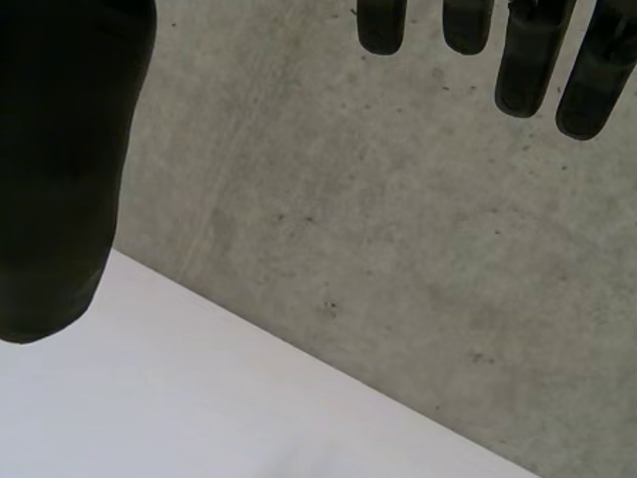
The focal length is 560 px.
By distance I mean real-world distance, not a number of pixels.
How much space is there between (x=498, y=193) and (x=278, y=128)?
292 millimetres

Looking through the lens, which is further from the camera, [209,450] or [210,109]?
[210,109]

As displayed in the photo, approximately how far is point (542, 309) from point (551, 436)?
170 mm

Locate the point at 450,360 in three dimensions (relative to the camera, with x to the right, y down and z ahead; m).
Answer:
(0.173, 0.160, 0.720)

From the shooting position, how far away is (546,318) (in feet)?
2.236

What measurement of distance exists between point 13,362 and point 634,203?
67.3cm

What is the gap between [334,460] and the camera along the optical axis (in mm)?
565

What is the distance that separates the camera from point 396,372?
0.741m

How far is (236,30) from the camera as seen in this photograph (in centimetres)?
73.0

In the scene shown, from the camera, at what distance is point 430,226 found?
2.304 feet

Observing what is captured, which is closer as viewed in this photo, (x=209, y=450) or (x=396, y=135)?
(x=209, y=450)

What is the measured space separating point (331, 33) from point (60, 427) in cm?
52.5

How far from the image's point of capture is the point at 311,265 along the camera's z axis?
750mm

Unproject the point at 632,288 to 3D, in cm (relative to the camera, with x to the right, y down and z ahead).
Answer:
(38.0, 6.0, 65.0)

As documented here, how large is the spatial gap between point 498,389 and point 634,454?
189 mm

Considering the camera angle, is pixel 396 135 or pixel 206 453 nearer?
pixel 206 453

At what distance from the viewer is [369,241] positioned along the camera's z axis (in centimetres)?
72.5

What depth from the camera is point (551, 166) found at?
655 mm

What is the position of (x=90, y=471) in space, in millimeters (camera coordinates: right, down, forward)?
(-171, 175, 426)

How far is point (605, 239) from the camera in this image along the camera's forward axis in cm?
65.1

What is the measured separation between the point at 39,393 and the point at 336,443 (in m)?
0.294
